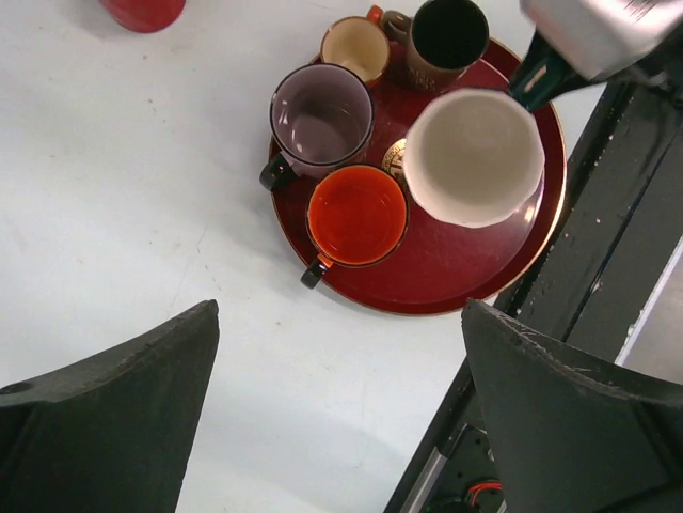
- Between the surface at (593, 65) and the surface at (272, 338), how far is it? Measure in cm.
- 37.5 cm
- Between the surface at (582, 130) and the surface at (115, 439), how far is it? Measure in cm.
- 51.2 cm
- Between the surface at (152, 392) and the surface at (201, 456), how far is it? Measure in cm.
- 40.5 cm
